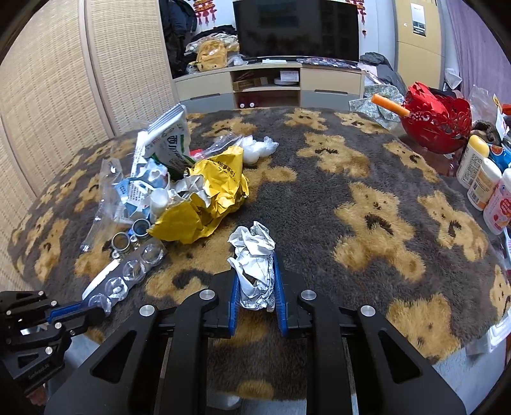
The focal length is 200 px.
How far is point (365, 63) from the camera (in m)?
1.139
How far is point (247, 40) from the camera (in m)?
1.219
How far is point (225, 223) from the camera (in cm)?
19.8
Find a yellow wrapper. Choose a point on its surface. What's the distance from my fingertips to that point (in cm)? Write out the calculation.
Where the fingertips would meet: at (256, 263), depth ≈ 12.9 cm
Yellow wrapper: at (185, 222), depth ≈ 15.6 cm
Forward = object depth − fingertip depth = 15.6 − 12.9 = 2.7 cm
Right of the fingertips ≈ -5.9 cm
Down from the fingertips ≈ -2.6 cm
Straight-line distance = √(forward² + right² + down²) = √(2.7² + (-5.9)² + (-2.6)²) = 7.0 cm
